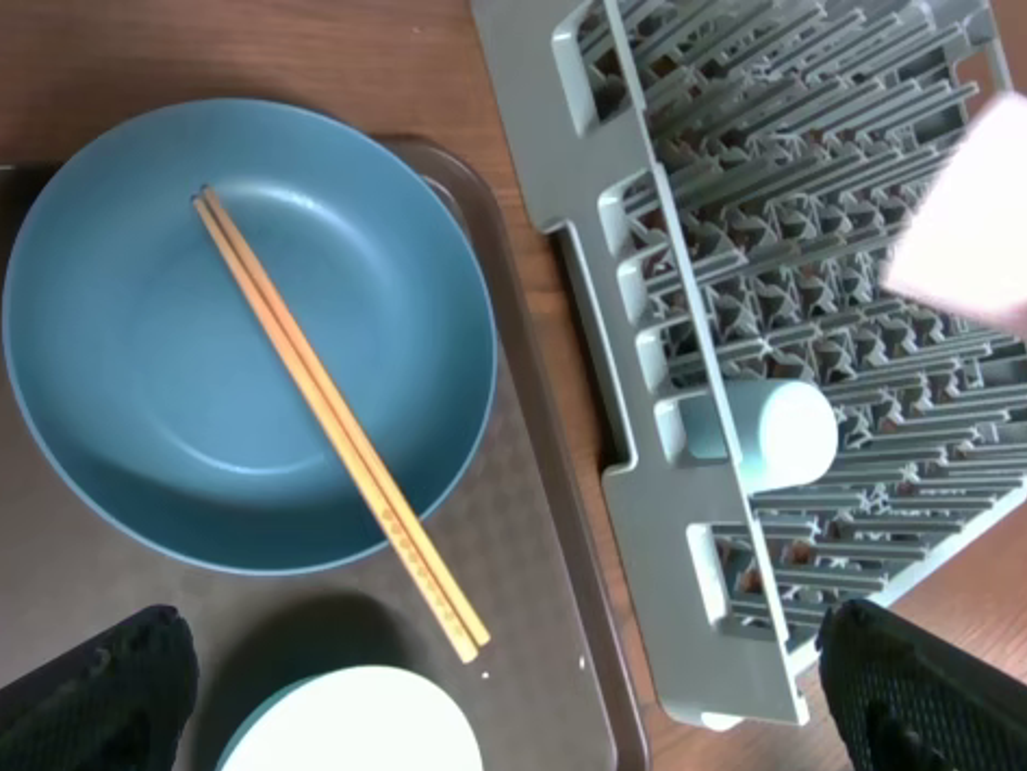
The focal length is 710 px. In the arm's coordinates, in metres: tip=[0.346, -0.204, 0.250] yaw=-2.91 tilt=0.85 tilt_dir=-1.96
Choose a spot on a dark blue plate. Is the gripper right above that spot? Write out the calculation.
Dark blue plate: pixel (176, 431)
Going straight down, the gripper lands at: (199, 570)
Offset right in the picture ≈ -0.006 m
Offset up in the picture ≈ 0.058 m
Picture right, in the arm's axes = (cos(yaw), sin(yaw)) = (cos(-2.91), sin(-2.91)) = (-0.973, -0.230)
Picture up, in the arm's axes = (-sin(yaw), cos(yaw)) = (0.230, -0.973)
Move = offset right × picture right + offset up × picture up = -0.006 × (-0.973, -0.230) + 0.058 × (0.230, -0.973) = (0.019, -0.055) m
Target = tip + move = (0.346, -0.204) + (0.019, -0.055) = (0.365, -0.259) m
Distance to move = √(0.019² + (-0.055)²) = 0.058 m
Lined up (within 0.02 m)? 0.058 ≥ 0.02, so no
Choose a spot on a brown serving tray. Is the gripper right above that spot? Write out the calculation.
Brown serving tray: pixel (11, 572)
Going straight down, the gripper lands at: (199, 570)
Offset right in the picture ≈ -0.060 m
Offset up in the picture ≈ -0.002 m
Picture right, in the arm's axes = (cos(yaw), sin(yaw)) = (cos(-2.91), sin(-2.91)) = (-0.973, -0.230)
Picture up, in the arm's axes = (-sin(yaw), cos(yaw)) = (0.230, -0.973)
Move = offset right × picture right + offset up × picture up = -0.060 × (-0.973, -0.230) + (-0.002) × (0.230, -0.973) = (0.058, 0.016) m
Target = tip + move = (0.346, -0.204) + (0.058, 0.016) = (0.404, -0.188) m
Distance to move = √(0.058² + 0.016²) = 0.060 m
Lined up (within 0.02 m)? 0.060 ≥ 0.02, so no
